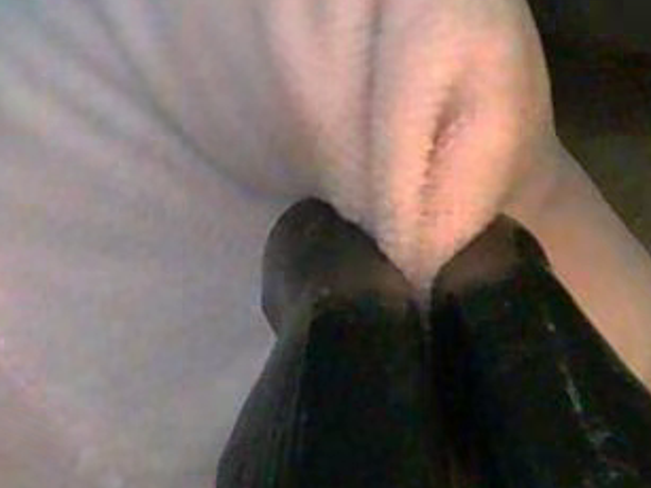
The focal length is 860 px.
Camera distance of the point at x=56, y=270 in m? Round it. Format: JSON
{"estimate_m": 0.13}
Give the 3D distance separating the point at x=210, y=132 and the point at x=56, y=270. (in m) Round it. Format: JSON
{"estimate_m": 0.04}
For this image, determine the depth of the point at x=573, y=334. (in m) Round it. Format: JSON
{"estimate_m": 0.07}
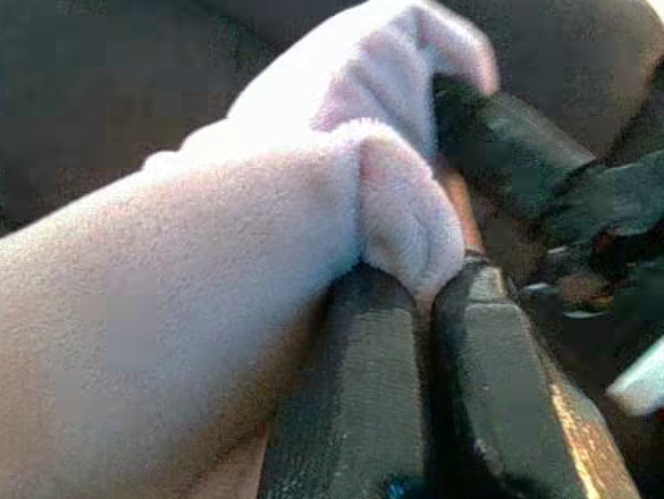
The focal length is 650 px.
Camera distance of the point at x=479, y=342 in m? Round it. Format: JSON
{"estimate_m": 0.07}
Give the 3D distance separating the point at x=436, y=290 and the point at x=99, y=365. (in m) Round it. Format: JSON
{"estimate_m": 0.04}
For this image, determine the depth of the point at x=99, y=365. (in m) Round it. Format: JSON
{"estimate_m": 0.07}
